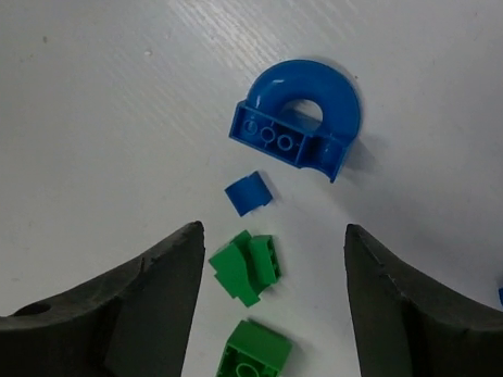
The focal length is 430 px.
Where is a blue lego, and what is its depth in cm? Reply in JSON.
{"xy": [268, 125], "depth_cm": 17.3}
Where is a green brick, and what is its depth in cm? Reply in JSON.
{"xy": [255, 353], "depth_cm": 21.7}
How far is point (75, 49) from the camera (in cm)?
21.4
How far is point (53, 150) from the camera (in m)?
0.24
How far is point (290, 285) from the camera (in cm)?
22.0
